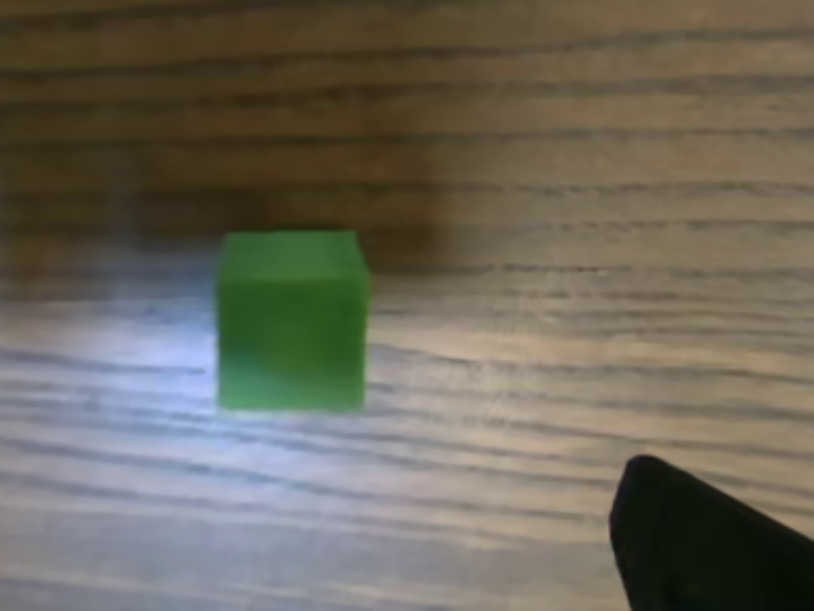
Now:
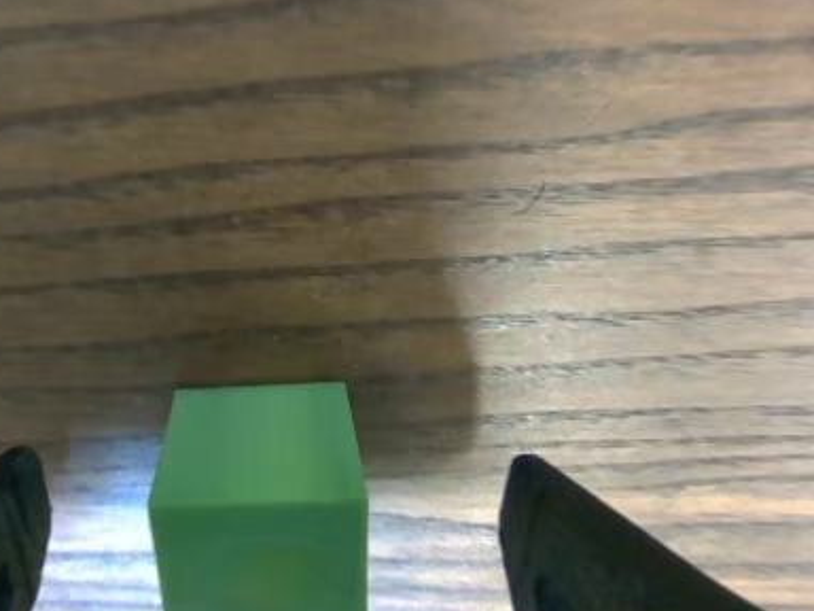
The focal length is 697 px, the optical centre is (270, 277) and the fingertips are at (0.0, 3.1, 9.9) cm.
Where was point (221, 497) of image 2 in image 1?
[268, 275]
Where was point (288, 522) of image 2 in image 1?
[309, 296]
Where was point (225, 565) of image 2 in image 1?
[264, 328]
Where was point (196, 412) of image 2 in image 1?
[244, 242]
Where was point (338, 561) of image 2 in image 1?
[343, 327]
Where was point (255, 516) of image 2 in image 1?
[286, 290]
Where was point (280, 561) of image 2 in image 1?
[302, 327]
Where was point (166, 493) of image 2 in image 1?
[230, 272]
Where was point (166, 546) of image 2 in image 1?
[222, 311]
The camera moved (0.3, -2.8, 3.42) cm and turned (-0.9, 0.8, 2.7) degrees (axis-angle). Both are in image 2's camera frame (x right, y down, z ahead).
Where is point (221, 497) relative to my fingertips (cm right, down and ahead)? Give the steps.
In image 1: (268, 275)
Lens distortion: small
With the camera's turn undone = (268, 275) rotated by (0.9, -0.8, -2.7) degrees = (258, 264)
Disparity in y = 264 - 497 = -233 px
Pixels from centre = 264 - 277 = -13 px
Depth = (focal length × move down - pixels from centre × move ahead) / disparity = (697 × (-2.8) - (-13) × 3.42) / (-233) = (-1951.6 - (-44.46)) / (-233) = -1907.14 / (-233) = 8.2 cm
Right of the camera = (x - centre x) × depth / focal length = (221 - 270) × 8.2 / 697 = -0.6 cm
Down from the camera = (y - centre y) × depth / focal length = (497 - 277) × 8.2 / 697 = 2.6 cm
Offset = (right, down, depth) - fingertips = (-0.6, 2.6, 8.2) - (0.0, 3.1, 9.9) = (-0.6, -0.5, -1.7) cm
Would the fingertips close on that exact spot? maybe
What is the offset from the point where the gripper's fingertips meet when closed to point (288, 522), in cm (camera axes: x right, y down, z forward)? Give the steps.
In image 1: (309, 296)
Lens distortion: small
With the camera's turn undone = (309, 296) rotated by (0.9, -0.8, -2.7) degrees = (300, 283)
Disparity in y = 283 - 522 = -239 px
Pixels from centre = 283 - 277 = 6 px
Depth = (focal length × move down - pixels from centre × move ahead) / disparity = (697 × (-2.8) - 6 × 3.42) / (-239) = (-1951.6 - 20.52) / (-239) = -1972.12 / (-239) = 8.3 cm
Right of the camera = (x - centre x) × depth / focal length = (288 - 270) × 8.3 / 697 = 0.2 cm
Down from the camera = (y - centre y) × depth / focal length = (522 - 277) × 8.3 / 697 = 2.9 cm
Offset = (right, down, depth) - fingertips = (0.2, 2.9, 8.3) - (0.0, 3.1, 9.9) = (0.2, -0.2, -1.6) cm
Would the fingertips close on that exact spot? yes
